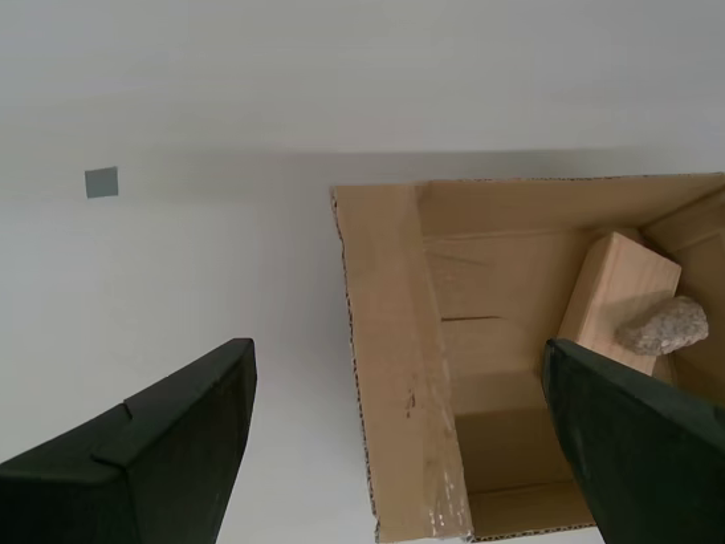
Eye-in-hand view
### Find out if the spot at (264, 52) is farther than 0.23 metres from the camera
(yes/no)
Yes

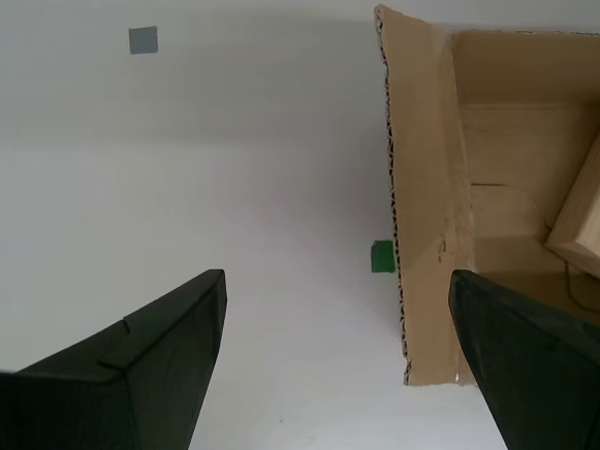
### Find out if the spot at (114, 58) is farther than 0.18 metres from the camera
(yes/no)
Yes

